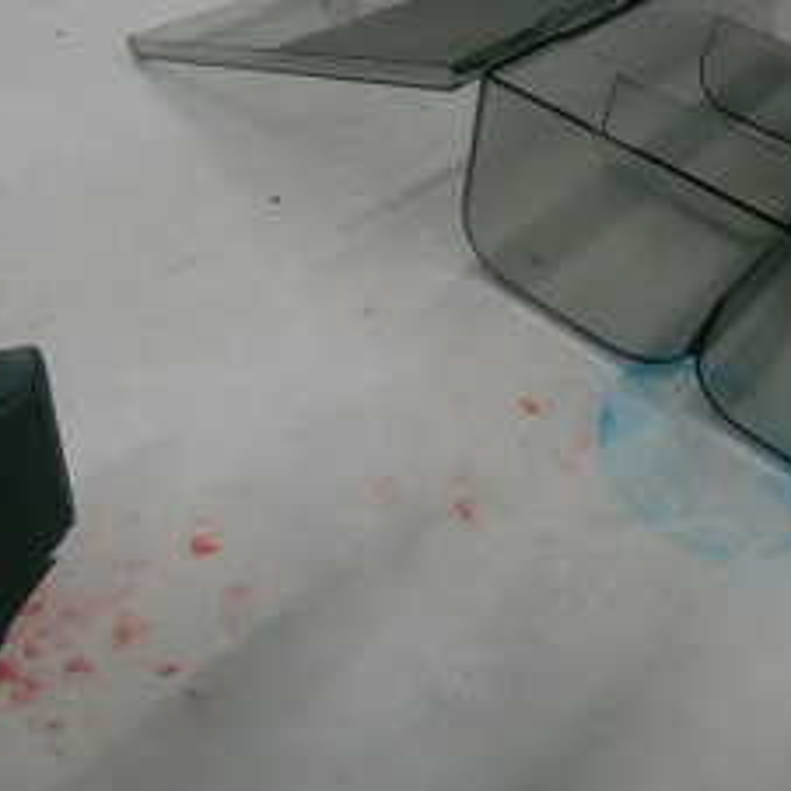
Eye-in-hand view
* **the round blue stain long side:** 4.6 centimetres
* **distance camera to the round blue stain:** 14.6 centimetres
